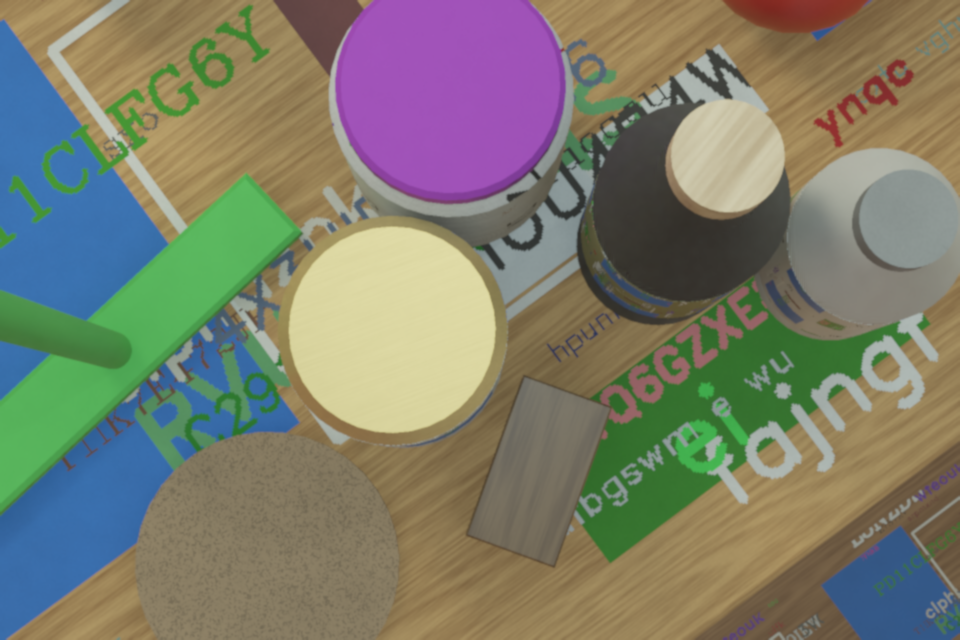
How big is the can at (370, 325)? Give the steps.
Real size ~ 7.4 cm
Opposite edges: (281, 303), (504, 358)
Size in the image = sqrt((504 - 281)**2 + (358 - 303)**2) = 230 px
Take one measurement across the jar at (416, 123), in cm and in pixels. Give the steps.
Real size ~ 7.7 cm
Opposite edges: (332, 123), (570, 123)
Size in the image = 570 - 332 = 238 px
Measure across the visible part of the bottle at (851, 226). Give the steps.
Real size ~ 5.4 cm
Opposite edges: (828, 165), (889, 323)
Size in the image = sqrt((889 - 828)**2 + (323 - 165)**2) = 169 px
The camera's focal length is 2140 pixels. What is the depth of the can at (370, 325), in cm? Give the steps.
Distance from the camera = focal length * real size / size in the image = 2140 * 7.4 / 230 = 68.9 cm
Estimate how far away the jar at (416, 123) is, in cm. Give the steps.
Distance from the camera = focal length * real size / size in the image = 2140 * 7.7 / 238 = 69.2 cm
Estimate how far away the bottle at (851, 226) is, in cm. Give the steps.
Distance from the camera = focal length * real size / size in the image = 2140 * 5.4 / 169 = 68.4 cm
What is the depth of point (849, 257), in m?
0.669
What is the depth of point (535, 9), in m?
0.674
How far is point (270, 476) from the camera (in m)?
0.786
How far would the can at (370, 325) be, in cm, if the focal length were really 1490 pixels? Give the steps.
Distance from the camera = focal length * real size / size in the image = 1490 * 7.4 / 230 = 47.9 cm
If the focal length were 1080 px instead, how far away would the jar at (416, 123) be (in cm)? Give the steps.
Distance from the camera = focal length * real size / size in the image = 1080 * 7.7 / 238 = 34.9 cm
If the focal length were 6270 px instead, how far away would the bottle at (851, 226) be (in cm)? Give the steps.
Distance from the camera = focal length * real size / size in the image = 6270 * 5.4 / 169 = 200.3 cm
